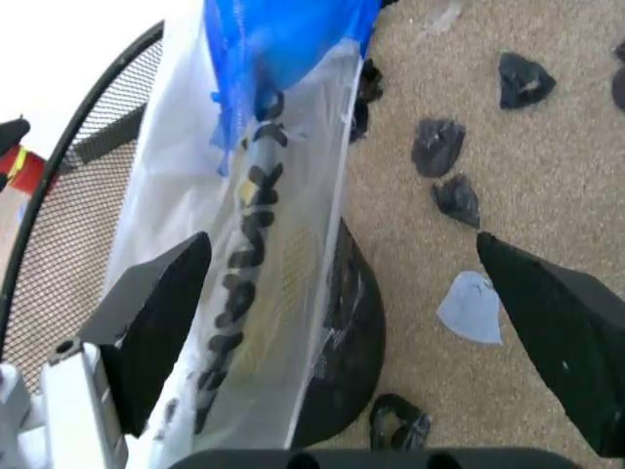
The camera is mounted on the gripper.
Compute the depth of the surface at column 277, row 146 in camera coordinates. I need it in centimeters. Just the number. 13.9
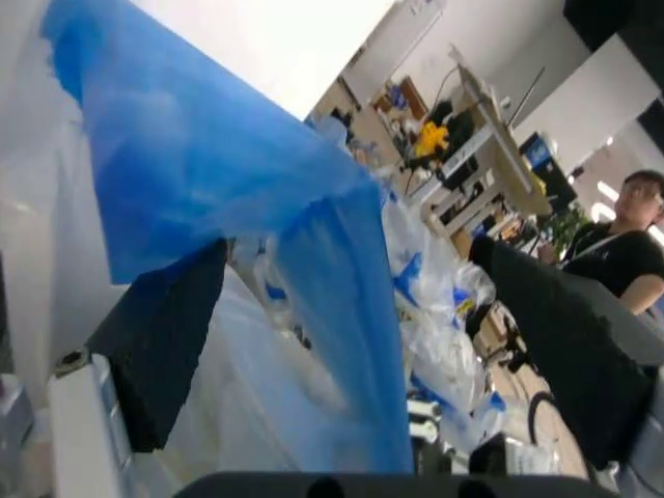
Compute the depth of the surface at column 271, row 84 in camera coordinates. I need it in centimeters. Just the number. 48.6
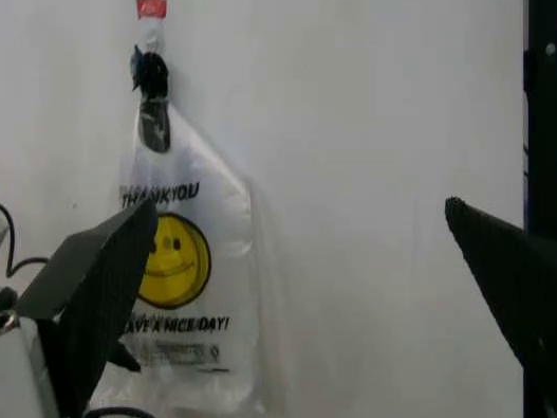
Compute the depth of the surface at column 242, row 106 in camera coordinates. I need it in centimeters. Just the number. 52.5
